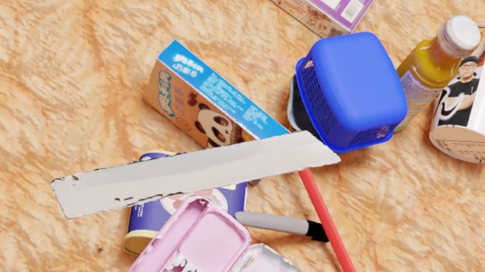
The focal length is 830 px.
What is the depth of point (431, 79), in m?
0.865
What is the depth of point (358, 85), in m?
0.835
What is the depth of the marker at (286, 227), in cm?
83.9
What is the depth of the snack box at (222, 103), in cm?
84.1
